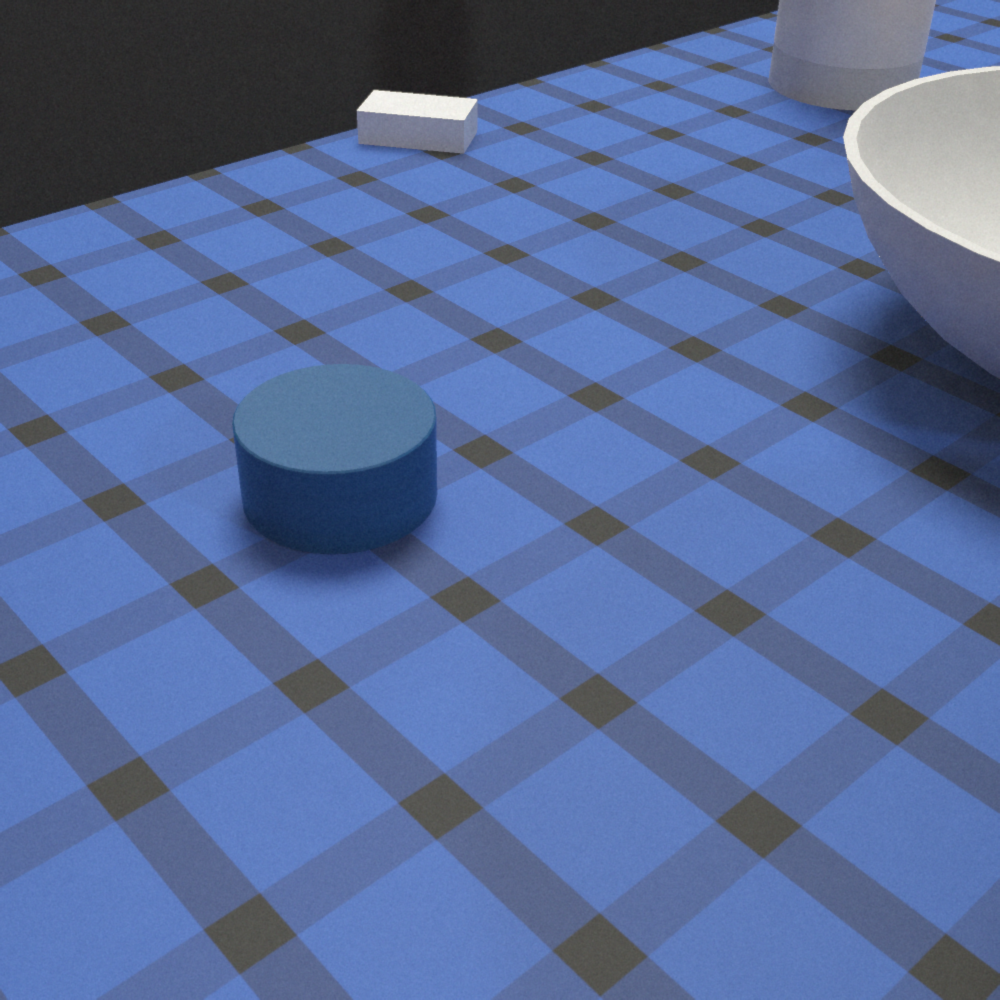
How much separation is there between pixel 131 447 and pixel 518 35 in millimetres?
523

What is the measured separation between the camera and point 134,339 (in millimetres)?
322

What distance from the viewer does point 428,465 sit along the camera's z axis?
257mm

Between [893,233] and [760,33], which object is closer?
[893,233]

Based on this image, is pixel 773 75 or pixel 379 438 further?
pixel 773 75

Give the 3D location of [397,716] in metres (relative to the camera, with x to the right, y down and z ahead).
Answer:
(-0.018, 0.037, 0.219)

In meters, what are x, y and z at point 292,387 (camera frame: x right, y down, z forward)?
(-0.043, -0.023, 0.266)

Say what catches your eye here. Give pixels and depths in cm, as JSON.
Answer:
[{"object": "block", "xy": [417, 121], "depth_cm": 42.3}]

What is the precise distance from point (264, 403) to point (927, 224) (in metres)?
0.14

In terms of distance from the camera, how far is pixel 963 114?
35.1 cm

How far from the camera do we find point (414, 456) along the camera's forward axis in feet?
0.82

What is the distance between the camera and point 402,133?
42.6cm

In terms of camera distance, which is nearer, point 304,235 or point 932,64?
point 304,235

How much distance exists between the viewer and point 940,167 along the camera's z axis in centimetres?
34.9

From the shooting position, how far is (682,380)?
1.019ft

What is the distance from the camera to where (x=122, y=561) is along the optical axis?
0.25 m

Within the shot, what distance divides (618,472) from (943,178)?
0.14 meters

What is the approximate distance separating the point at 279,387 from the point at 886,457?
0.13m
